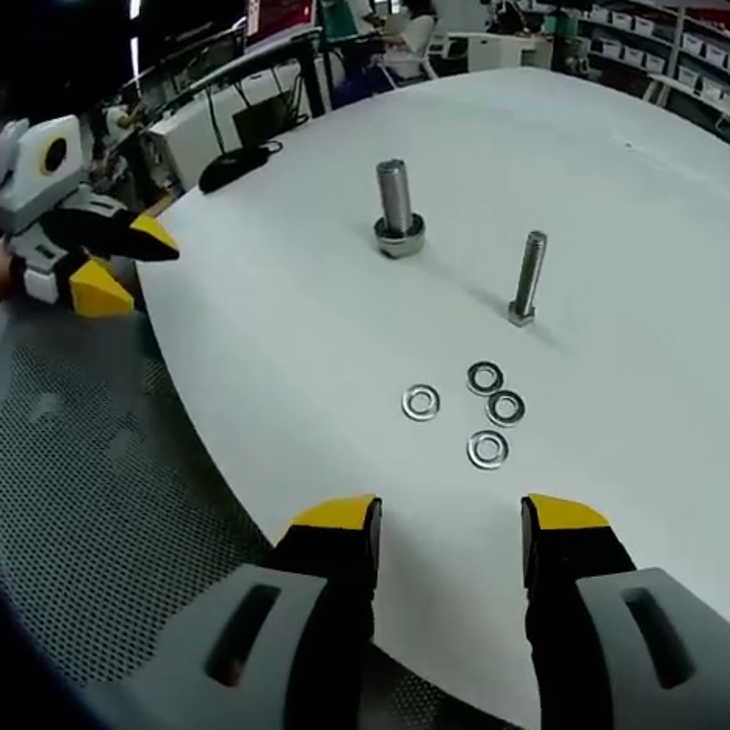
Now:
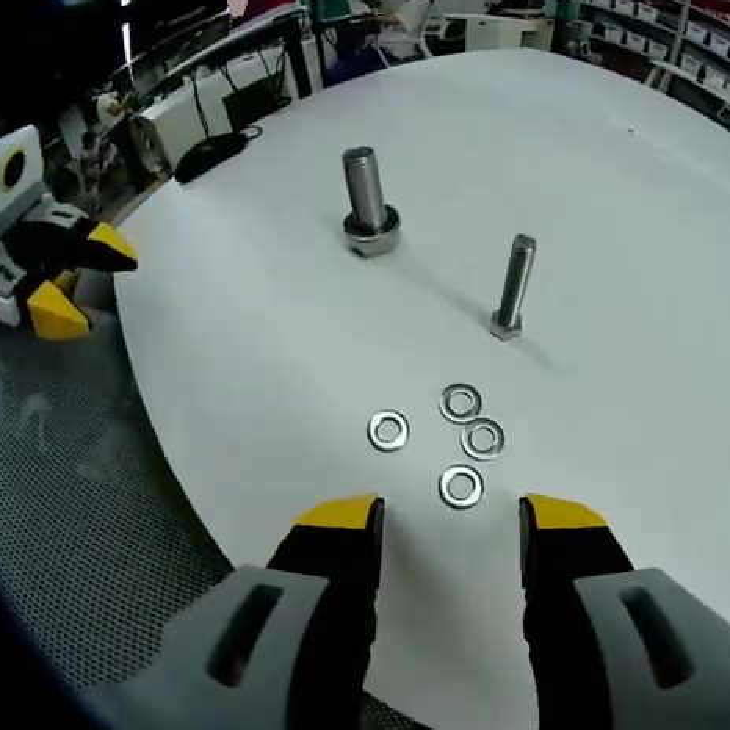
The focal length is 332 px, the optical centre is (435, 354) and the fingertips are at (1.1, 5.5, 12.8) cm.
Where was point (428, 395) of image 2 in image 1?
[456, 372]
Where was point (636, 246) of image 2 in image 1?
[635, 247]
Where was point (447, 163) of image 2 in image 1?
[462, 177]
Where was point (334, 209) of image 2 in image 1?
[360, 216]
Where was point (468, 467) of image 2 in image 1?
[493, 433]
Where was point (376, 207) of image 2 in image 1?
[405, 214]
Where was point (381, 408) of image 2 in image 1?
[413, 384]
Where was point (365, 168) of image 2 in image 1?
[397, 178]
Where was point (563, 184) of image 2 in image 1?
[568, 193]
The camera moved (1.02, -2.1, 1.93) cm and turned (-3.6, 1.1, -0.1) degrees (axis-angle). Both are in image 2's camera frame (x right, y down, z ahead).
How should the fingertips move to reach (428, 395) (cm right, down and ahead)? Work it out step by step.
Match in image 1: (456, 372)
Lens distortion: small
Corrected for the turn = (456, 372) rotated by (3.6, -1.1, 0.1) degrees = (450, 351)
Shift in y = 351 - 395 = -44 px
Pixels from centre = 351 - 354 = -3 px
Depth = (focal length * move down - pixels from centre * move ahead) / shift = (332 * (-2.1) - (-3) * 1.93) / (-44) = (-697.2 - (-5.79)) / (-44) = -691.41 / (-44) = 15.7 cm
Right of the camera = (x - centre x) * depth / focal length = (428 - 435) * 15.7 / 332 = -0.3 cm
Down from the camera = (y - centre y) * depth / focal length = (395 - 354) * 15.7 / 332 = 1.9 cm
Offset = (right, down, depth) - fingertips = (-0.3, 1.9, 15.7) - (1.1, 5.5, 12.8) = (-1.4, -3.6, 2.9) cm
Would closing now pinch that exact spot? no
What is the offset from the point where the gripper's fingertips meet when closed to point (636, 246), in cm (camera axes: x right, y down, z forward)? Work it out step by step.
Match in image 1: (635, 247)
Lens distortion: too large to triangulate
Depth by eye ~ 20.5 cm
Right of the camera ~ 15.0 cm
Down from the camera ~ -8.1 cm
Offset = (right, down, depth) - fingertips = (15.0, -8.1, 20.5) - (1.1, 5.5, 12.8) = (13.9, -13.6, 7.7) cm
Would closing now pinch that exact spot? no
